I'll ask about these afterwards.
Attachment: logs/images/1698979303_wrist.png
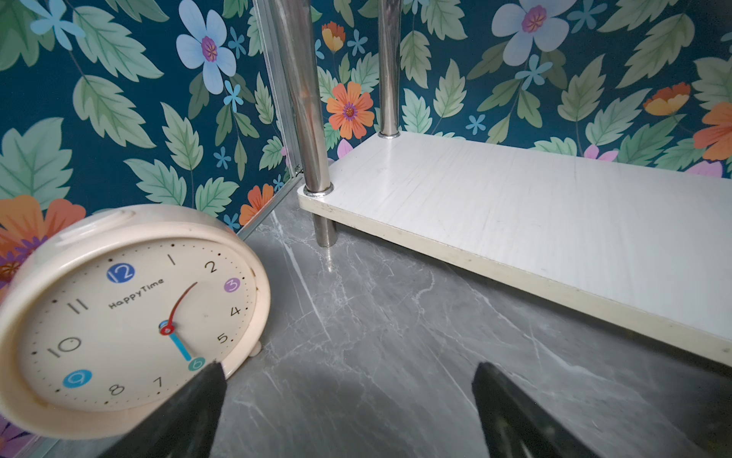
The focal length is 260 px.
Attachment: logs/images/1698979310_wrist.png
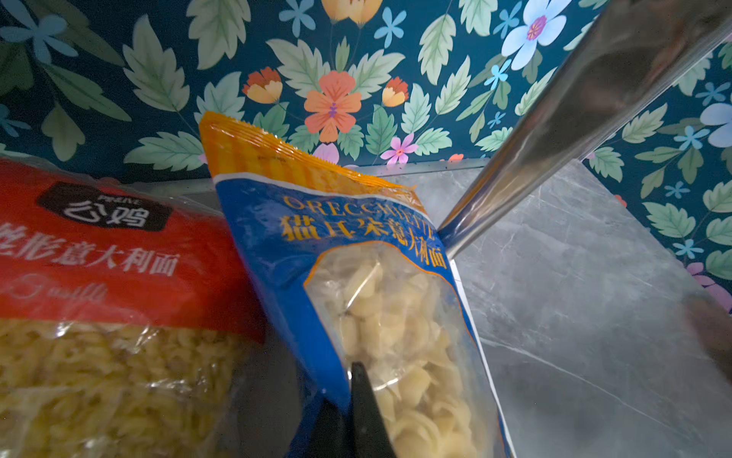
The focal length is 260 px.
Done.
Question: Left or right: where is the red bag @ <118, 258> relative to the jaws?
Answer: left

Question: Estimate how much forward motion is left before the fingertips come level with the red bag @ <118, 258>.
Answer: 0.038 meters

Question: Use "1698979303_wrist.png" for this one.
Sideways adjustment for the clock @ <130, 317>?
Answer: left by 0.117 meters

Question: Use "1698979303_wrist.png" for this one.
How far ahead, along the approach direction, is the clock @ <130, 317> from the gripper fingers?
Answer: 0.044 meters

